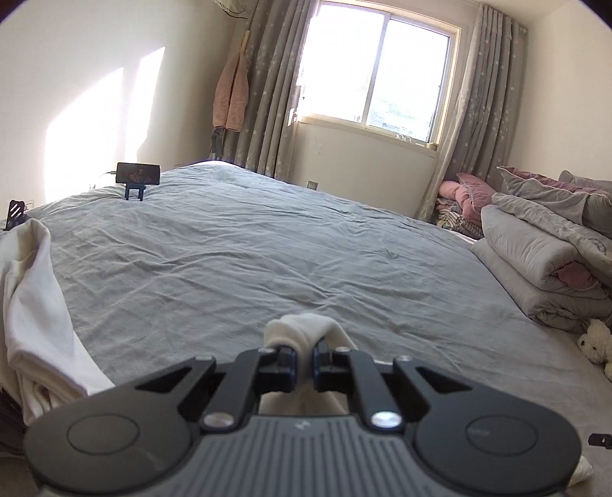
Taking depth into account, what's the distance between the phone stand @ (134, 187) and the point at (145, 62)? Tell me briefly. Around 1313 millimetres, point to point.
How long would a straight line from the point at (524, 295) to the point at (426, 155) be? Tell me briefly. roughly 1907 millimetres
Kindly provide the distance between the point at (458, 70) and the point at (275, 252). Tell me briefly. Estimated: 2524 millimetres.
distance from camera to the phone stand @ (134, 187)? Answer in a sentence. The phone stand @ (134, 187) sits about 805 millimetres away.
Find the depth of the point at (524, 295). Answer in a sentence. It's about 679 millimetres away.
How big is the depth gap between the point at (458, 70) and the point at (275, 252)? Tell me briefly. 1133 millimetres behind.
Which one is deeper in the image, the point at (426, 155) or the point at (472, 446)? Tell me briefly. the point at (426, 155)
camera to the point at (519, 436) distance pls
Tell me briefly. Somewhere near 46 millimetres.
